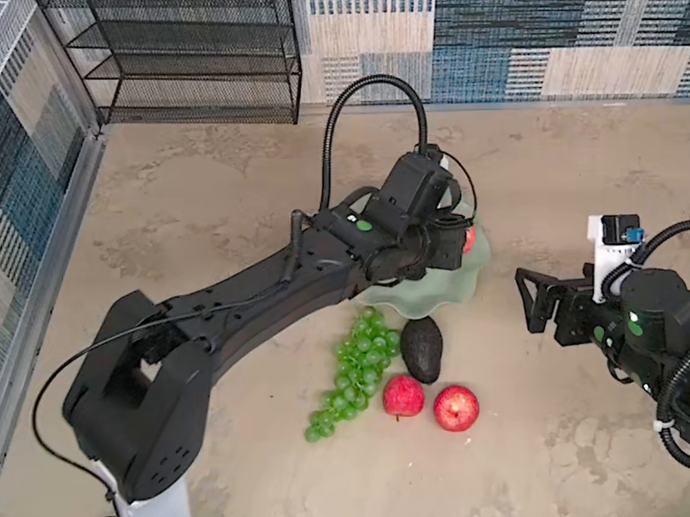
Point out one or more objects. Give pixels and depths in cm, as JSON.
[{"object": "black wire shelf rack", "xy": [164, 25], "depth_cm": 113.0}]
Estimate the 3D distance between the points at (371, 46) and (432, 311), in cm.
50.0
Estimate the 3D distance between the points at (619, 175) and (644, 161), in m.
0.054
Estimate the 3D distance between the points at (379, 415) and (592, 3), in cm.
73.9
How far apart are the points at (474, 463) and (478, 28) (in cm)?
69.4
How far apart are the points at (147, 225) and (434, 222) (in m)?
0.532
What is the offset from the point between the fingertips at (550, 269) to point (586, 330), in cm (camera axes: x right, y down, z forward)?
1.4, 4.9, -9.8
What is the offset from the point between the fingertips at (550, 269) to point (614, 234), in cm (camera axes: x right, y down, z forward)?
3.5, -5.3, -12.0
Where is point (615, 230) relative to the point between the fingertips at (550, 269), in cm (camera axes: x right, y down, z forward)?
3.6, -5.8, -12.1
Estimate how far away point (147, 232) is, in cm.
107.5
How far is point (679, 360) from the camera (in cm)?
58.0
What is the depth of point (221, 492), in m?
0.822
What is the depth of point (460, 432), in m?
0.853
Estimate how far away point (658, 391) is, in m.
0.622
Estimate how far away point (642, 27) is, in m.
1.155
